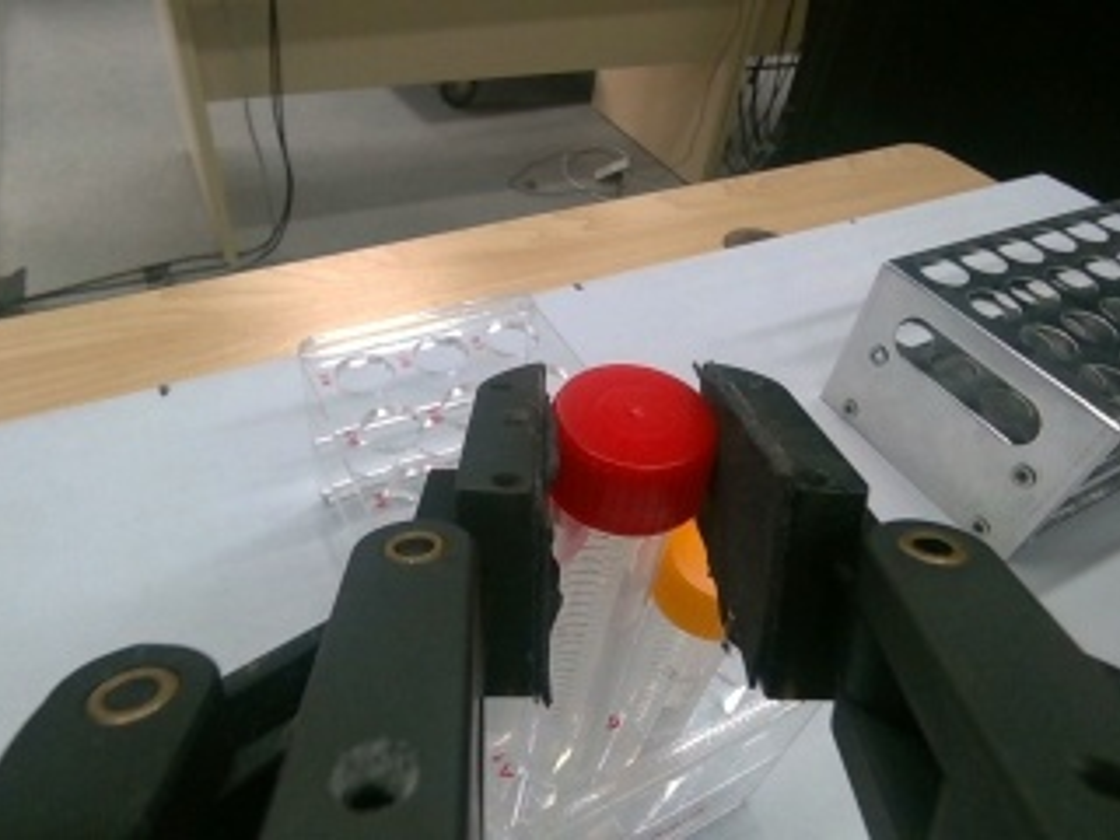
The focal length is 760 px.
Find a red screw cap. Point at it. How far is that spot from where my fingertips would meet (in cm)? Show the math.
Where the fingertips would meet: pixel (614, 463), depth ≈ 11.2 cm
Red screw cap: pixel (652, 470), depth ≈ 9.3 cm
Ahead = object depth - fingertip depth = 9.3 - 11.2 = -1.9 cm
Right of the fingertips ≈ 0.3 cm
Down from the fingertips ≈ 0.0 cm
Straight-line distance = sqrt(ahead^2 + right^2 + down^2) = sqrt((-1.9)^2 + 0.3^2 + 0.0^2) = 1.9 cm
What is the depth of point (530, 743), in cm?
14.0
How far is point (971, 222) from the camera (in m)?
0.487
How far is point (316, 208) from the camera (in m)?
1.737
